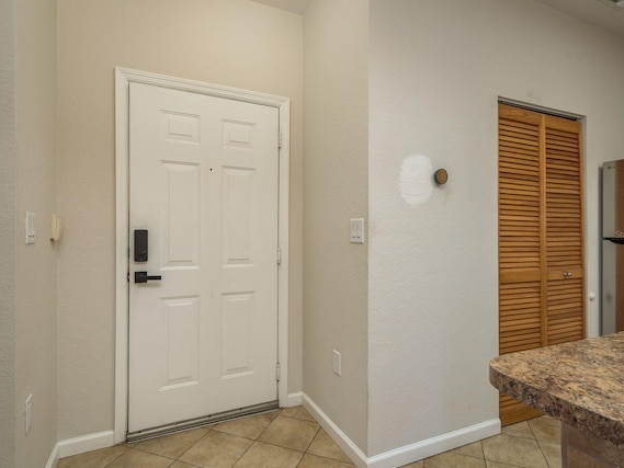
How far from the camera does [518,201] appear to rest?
6.85ft

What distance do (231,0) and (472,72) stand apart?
5.10 ft

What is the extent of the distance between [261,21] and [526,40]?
1.70 metres

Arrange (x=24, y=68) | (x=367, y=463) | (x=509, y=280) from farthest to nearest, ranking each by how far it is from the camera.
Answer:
(x=509, y=280) > (x=367, y=463) > (x=24, y=68)

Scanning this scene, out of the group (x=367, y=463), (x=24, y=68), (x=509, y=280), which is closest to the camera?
(x=24, y=68)

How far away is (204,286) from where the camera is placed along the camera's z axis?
203 centimetres

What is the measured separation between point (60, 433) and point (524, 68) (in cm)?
342

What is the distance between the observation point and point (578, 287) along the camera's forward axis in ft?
7.66

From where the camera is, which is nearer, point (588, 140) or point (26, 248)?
point (26, 248)

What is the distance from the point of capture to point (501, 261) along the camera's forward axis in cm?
203

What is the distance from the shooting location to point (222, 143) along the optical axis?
2.07 metres

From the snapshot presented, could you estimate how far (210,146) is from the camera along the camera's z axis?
203 centimetres

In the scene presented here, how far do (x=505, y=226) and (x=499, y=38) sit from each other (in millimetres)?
1125

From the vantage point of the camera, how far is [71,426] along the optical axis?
1739 millimetres

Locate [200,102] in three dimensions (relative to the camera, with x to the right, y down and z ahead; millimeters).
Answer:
(-693, -811, 2008)

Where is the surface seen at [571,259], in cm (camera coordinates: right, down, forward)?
(180, 18, 231)

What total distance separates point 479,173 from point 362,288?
0.99 meters

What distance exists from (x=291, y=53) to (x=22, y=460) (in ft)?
8.40

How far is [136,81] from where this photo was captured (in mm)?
1861

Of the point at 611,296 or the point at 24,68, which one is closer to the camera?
the point at 24,68

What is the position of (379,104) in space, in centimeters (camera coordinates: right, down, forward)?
(34, -65, 166)

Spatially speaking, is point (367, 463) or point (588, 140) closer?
point (367, 463)

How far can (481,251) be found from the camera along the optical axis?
1.93m
